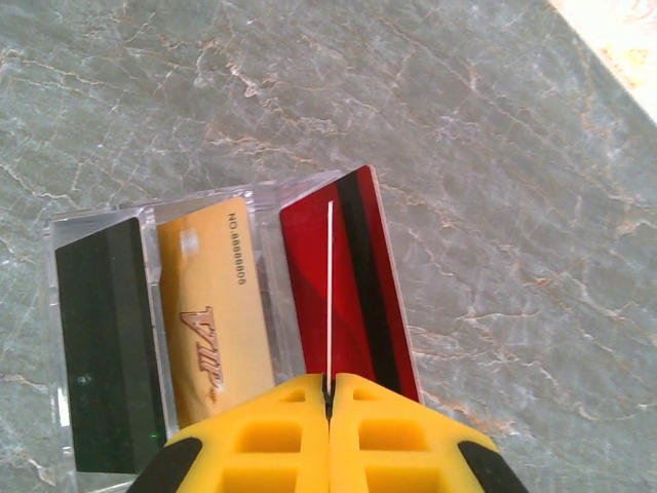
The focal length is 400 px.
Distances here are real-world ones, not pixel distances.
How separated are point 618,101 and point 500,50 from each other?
98 millimetres

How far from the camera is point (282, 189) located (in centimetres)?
20.3

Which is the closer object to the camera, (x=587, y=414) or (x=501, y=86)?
(x=587, y=414)

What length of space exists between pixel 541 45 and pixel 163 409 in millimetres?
310

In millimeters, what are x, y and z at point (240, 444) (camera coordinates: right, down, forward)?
(-14, 34, 69)

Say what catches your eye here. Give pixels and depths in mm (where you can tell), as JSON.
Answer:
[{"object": "red card", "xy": [359, 278], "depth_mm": 129}, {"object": "thin pale card", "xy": [329, 288]}, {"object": "clear tray", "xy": [92, 217]}]

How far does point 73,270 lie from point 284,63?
147 millimetres

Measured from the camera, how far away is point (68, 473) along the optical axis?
0.515 feet

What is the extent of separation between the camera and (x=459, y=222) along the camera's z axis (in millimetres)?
227

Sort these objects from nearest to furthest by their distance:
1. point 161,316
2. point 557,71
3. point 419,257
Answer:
point 161,316 < point 419,257 < point 557,71

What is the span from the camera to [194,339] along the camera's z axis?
0.143m

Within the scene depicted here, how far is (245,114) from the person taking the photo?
205 millimetres

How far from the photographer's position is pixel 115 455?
135 mm

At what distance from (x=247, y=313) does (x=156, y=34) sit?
0.157 m

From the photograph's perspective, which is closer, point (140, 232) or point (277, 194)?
point (140, 232)

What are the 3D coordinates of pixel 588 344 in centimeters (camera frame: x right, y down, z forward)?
(15.5, 5.7, 23.4)

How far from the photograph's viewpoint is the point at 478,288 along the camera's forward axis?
0.222 meters

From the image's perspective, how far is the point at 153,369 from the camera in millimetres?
132
